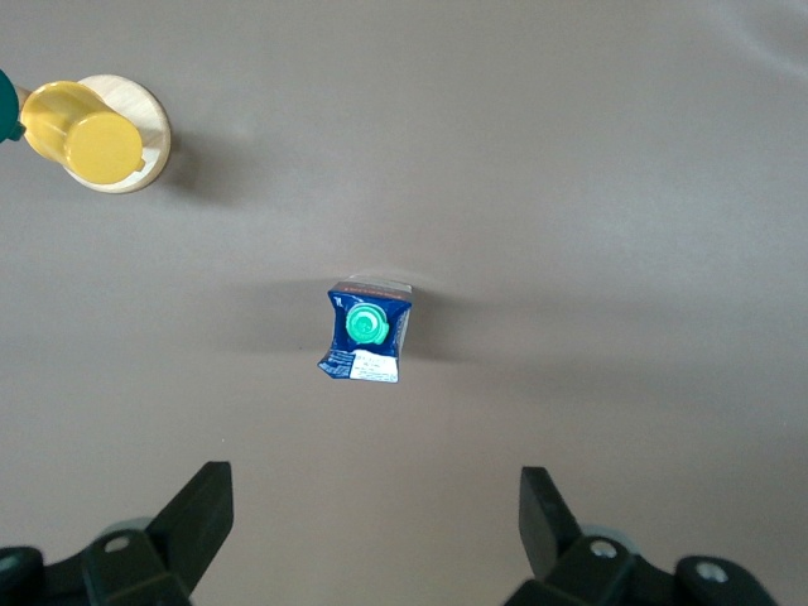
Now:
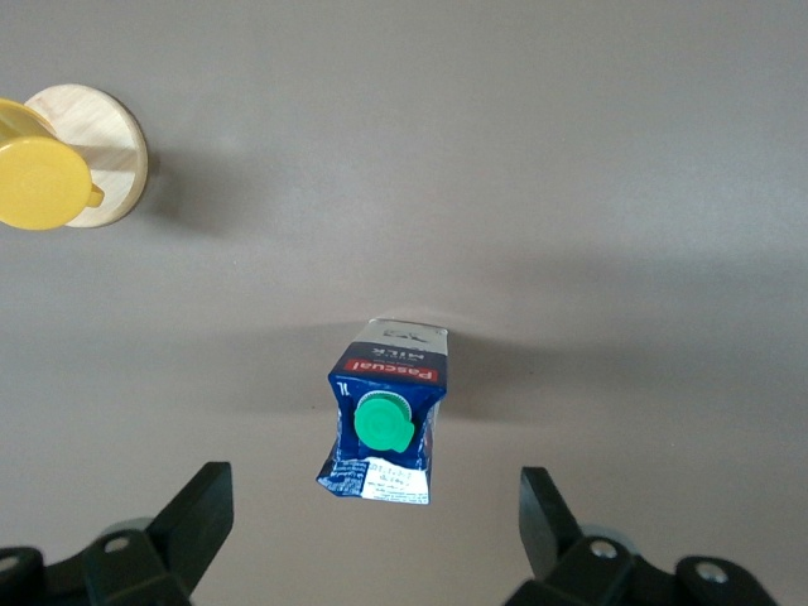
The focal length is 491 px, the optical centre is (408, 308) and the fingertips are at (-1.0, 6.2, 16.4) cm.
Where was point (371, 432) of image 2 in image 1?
[357, 330]
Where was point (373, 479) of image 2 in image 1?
[358, 365]
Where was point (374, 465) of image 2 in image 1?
[359, 356]
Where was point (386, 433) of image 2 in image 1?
[369, 331]
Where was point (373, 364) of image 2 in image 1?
[358, 288]
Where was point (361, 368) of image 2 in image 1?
[350, 290]
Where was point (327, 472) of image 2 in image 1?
[326, 359]
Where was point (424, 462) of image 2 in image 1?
[395, 352]
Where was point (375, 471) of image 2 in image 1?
[360, 360]
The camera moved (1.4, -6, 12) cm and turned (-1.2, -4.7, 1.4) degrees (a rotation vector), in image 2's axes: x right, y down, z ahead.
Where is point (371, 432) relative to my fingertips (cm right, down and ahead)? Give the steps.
Same point in image 1: (357, 330)
Lens distortion: small
Without the rotation = (357, 330) rotated by (1.2, 4.7, -1.4) degrees = (398, 320)
Disparity in y = 320 - 432 = -112 px
Pixels from centre = 320 - 308 = 12 px
Depth = (focal length * move down - pixels from centre * move ahead) / disparity = (491 * (-6) - 12 * 12) / (-112) = (-2946 - 144) / (-112) = -3090 / (-112) = 27.6 cm
Right of the camera = (x - centre x) * depth / focal length = (371 - 408) * 27.6 / 491 = -2.1 cm
Down from the camera = (y - centre y) * depth / focal length = (432 - 308) * 27.6 / 491 = 7.0 cm
Offset = (right, down, depth) - fingertips = (-2.1, 7.0, 27.6) - (-1.0, 6.2, 16.4) = (-1.1, 0.8, 11.2) cm
If I closed now, would that point be between the fingertips? no
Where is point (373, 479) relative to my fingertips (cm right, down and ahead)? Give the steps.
Same point in image 1: (358, 365)
Lens distortion: small
Without the rotation = (358, 365) rotated by (1.2, 4.7, -1.4) degrees = (400, 355)
Disparity in y = 355 - 479 = -124 px
Pixels from centre = 355 - 308 = 47 px
Depth = (focal length * move down - pixels from centre * move ahead) / disparity = (491 * (-6) - 47 * 12) / (-124) = (-2946 - 564) / (-124) = -3510 / (-124) = 28.3 cm
Right of the camera = (x - centre x) * depth / focal length = (373 - 408) * 28.3 / 491 = -2.0 cm
Down from the camera = (y - centre y) * depth / focal length = (479 - 308) * 28.3 / 491 = 9.9 cm
Offset = (right, down, depth) - fingertips = (-2.0, 9.9, 28.3) - (-1.0, 6.2, 16.4) = (-1.0, 3.7, 11.9) cm
If I closed now, would that point be between the fingertips? no
